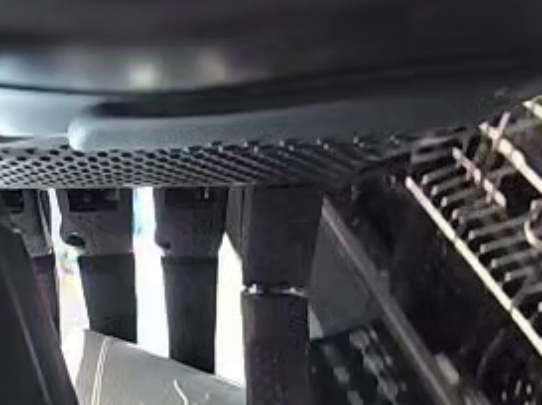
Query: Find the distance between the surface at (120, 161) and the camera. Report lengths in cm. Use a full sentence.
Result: The scene depth at the surface at (120, 161) is 8.3 centimeters.
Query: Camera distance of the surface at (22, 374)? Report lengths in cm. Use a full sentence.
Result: Measured from the camera, the surface at (22, 374) is 6.3 centimeters away.
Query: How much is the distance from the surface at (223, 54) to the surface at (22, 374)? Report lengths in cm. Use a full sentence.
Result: The Euclidean distance from the surface at (223, 54) to the surface at (22, 374) measures 4.1 centimeters.
